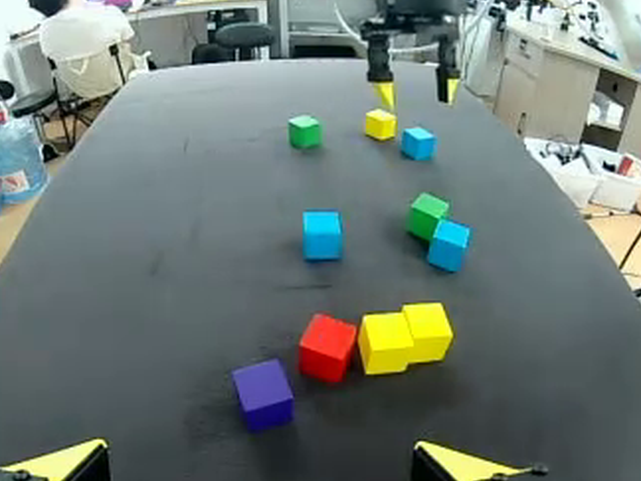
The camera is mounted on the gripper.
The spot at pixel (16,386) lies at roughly 242 millimetres from the camera.
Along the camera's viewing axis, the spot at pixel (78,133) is 2132 millimetres out.
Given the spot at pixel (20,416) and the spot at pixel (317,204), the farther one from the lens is the spot at pixel (317,204).
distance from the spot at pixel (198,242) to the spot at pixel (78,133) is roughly 2285 millimetres
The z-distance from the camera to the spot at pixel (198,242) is 379 millimetres.
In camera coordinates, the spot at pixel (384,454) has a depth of 235 millimetres.
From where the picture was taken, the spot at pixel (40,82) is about 2379 millimetres away.
